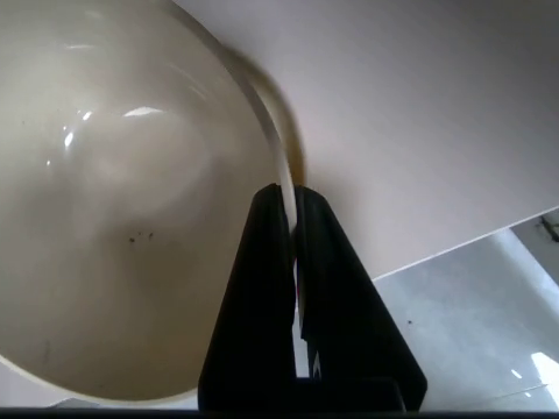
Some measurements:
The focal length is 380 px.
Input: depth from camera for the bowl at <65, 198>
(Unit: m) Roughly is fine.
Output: Approximately 0.19 m.
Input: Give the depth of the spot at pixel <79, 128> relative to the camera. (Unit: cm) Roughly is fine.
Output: Approximately 18 cm.
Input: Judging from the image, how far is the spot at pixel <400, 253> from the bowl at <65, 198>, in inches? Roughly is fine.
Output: Approximately 7 in.
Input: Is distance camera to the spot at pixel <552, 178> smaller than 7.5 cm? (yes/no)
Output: No.
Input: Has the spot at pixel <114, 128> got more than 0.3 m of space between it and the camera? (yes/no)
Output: No.
